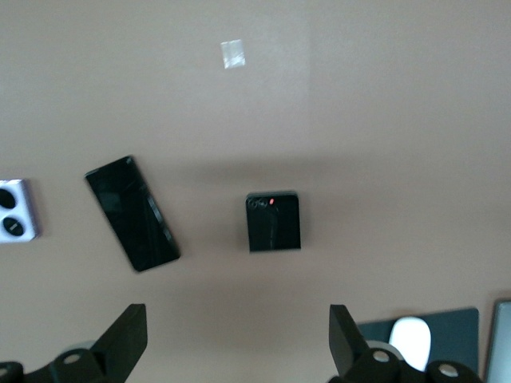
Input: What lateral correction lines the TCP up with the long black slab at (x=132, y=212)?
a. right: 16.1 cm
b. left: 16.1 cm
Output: b
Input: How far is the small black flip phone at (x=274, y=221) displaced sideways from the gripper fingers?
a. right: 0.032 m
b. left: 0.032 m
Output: a
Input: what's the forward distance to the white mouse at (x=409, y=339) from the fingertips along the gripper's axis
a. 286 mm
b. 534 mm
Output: a
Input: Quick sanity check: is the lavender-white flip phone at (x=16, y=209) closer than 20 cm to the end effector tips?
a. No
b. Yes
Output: a
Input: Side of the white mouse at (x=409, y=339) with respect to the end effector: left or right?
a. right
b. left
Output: a
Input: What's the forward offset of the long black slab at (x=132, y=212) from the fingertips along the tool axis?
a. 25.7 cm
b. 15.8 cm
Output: a
